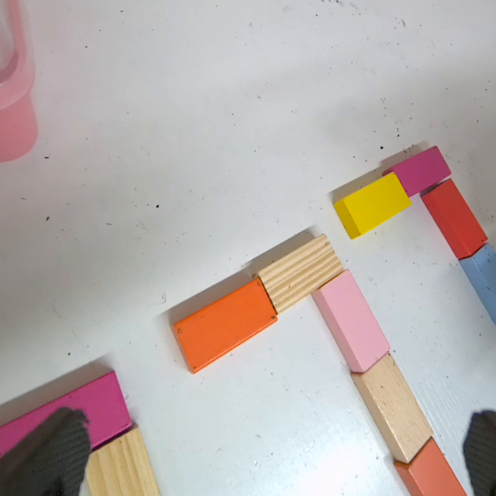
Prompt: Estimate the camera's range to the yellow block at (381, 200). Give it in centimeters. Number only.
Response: 31.4

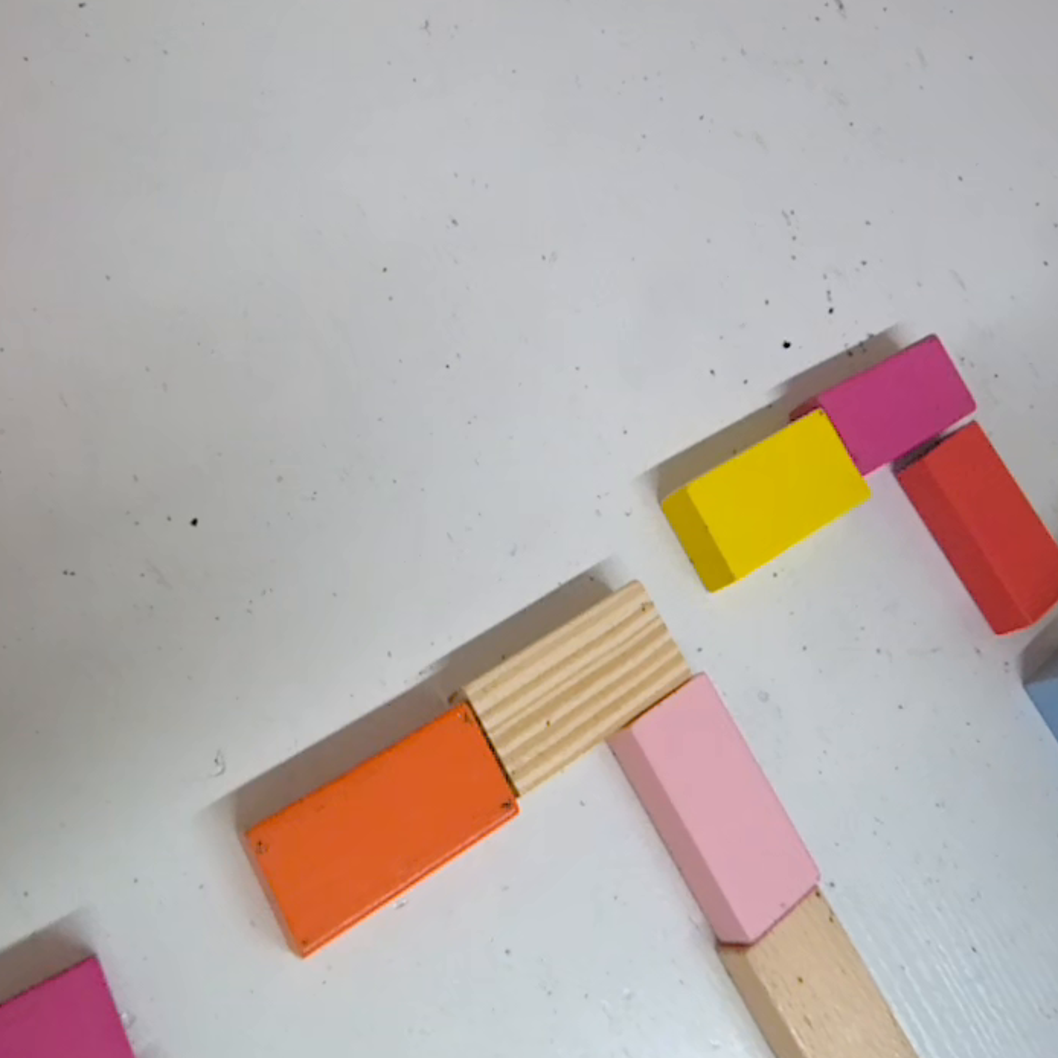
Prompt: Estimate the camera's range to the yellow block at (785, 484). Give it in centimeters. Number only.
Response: 30.3

